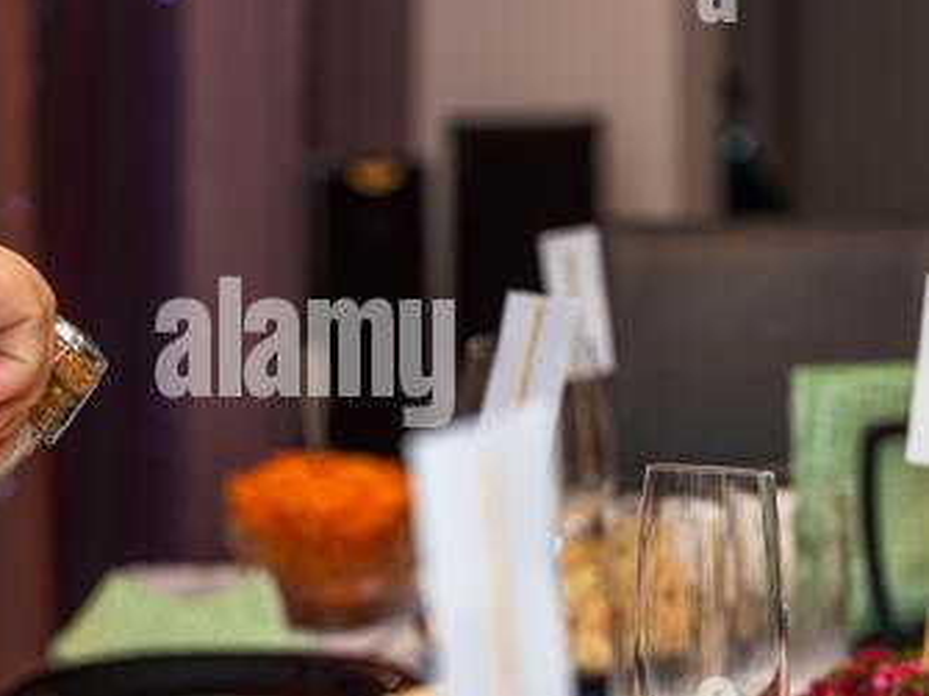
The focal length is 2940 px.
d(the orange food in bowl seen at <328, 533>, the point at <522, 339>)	0.77 m.
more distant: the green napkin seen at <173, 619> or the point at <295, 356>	The green napkin seen at <173, 619>.
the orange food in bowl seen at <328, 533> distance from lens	1.99 m.
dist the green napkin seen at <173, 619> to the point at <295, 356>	0.92 m.
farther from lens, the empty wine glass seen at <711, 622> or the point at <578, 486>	The point at <578, 486>.
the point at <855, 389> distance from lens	1.78 m.
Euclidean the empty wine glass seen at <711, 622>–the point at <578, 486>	0.55 m.
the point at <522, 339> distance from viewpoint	1.24 m.
